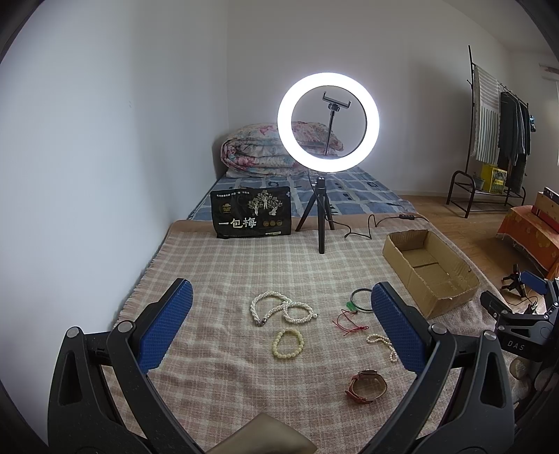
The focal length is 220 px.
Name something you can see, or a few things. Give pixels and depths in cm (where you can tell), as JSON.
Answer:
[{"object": "brown strap", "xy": [365, 386], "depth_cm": 24.2}, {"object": "small pearl strand", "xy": [392, 352]}, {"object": "twisted pearl necklace", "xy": [270, 307]}, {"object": "thin black ring", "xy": [361, 300]}, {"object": "cream bead bracelet", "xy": [288, 343]}, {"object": "red cord", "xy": [349, 322]}]

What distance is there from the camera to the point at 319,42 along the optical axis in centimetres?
125.9

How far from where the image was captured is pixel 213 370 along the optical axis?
274 mm

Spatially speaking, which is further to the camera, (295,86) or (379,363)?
(295,86)

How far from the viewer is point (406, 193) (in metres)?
1.89

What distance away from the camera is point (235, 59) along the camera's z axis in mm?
1323

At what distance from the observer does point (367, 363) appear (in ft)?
0.92

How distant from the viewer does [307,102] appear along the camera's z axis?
152.0 centimetres

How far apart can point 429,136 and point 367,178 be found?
108.4 cm

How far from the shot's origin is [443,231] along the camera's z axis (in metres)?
1.25

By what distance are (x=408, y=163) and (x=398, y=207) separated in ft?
3.98

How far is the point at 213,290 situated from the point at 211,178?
886mm

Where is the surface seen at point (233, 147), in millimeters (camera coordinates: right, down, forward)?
(-275, -425, 1191)

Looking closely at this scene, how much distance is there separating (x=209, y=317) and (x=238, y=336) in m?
0.07

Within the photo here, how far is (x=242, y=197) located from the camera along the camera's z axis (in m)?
0.61

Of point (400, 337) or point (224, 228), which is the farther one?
point (224, 228)

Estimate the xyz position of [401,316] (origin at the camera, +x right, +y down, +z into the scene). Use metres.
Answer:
(0.052, 0.041, 0.075)
